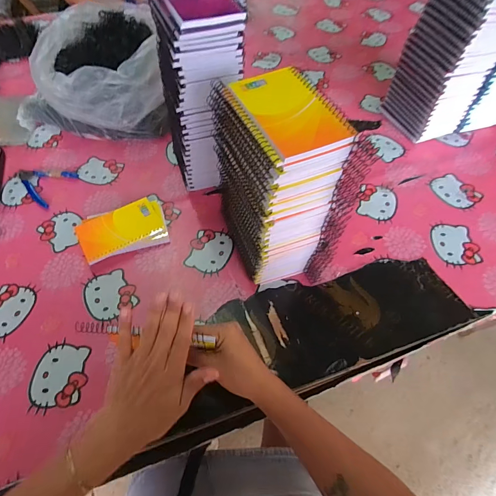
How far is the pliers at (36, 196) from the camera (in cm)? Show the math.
Edges: (17, 175), (79, 175)
Physical size across the view ≈ 11.8 cm
Size in the image = 79 − 17 = 62 px
Focal length ≈ 330 px
Distance from the camera = focal length × physical size / size in the image = 330 × 11.8 / 62 = 62.8 cm
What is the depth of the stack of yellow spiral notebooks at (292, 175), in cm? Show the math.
Edges: (282, 68), (280, 279)
Physical size across the view ≈ 28.3 cm
Size in the image = √((282 − 280)² + (279 − 68)²) = 211 px
Distance from the camera = focal length × physical size / size in the image = 330 × 28.3 / 211 = 44.3 cm
